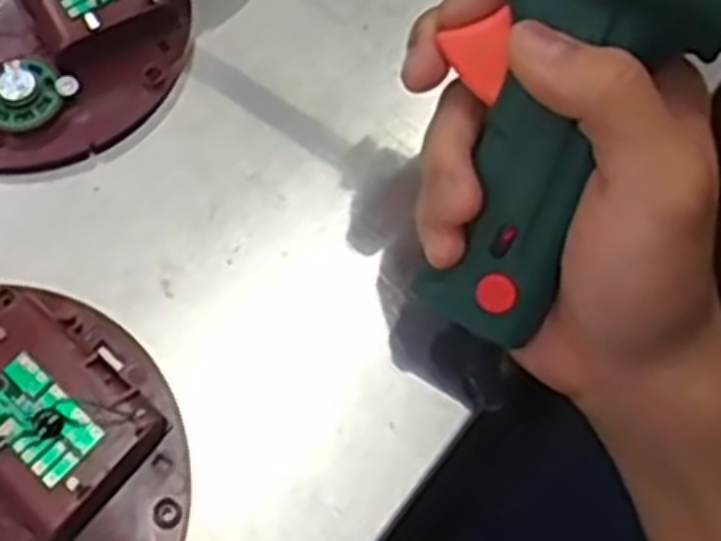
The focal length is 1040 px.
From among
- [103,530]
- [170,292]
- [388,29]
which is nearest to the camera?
[103,530]

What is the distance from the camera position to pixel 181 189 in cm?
35.6

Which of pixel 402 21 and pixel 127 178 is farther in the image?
pixel 402 21

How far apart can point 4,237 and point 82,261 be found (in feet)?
0.09

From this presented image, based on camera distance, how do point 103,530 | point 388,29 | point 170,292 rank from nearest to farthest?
1. point 103,530
2. point 170,292
3. point 388,29

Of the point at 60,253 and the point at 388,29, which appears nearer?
the point at 60,253

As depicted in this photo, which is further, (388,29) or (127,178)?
(388,29)

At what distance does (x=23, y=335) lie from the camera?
30.8 centimetres

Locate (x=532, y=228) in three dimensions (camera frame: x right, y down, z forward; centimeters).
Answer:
(4.9, -1.3, 30.2)

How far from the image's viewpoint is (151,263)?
1.137 feet

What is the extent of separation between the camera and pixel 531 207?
0.986 ft

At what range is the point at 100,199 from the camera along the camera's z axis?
1.159ft

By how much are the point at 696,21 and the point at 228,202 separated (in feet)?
0.54

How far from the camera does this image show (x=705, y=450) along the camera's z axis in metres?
0.32

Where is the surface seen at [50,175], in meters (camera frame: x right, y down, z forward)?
(-0.109, -0.033, 0.356)

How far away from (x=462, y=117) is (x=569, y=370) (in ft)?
0.28

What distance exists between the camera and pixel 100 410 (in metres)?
0.30

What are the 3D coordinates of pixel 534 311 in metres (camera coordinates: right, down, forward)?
(0.050, 0.011, 0.310)

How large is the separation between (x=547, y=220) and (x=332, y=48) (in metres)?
0.15

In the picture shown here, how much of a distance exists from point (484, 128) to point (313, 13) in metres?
0.12

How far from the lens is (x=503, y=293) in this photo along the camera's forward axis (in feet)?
1.01

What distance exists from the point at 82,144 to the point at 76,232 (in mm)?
32

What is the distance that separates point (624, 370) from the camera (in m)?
0.31
